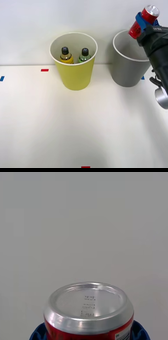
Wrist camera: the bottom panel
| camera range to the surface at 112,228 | 26.6cm |
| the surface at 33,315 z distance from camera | 28.8cm |
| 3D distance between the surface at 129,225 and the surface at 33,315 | 21.8cm |
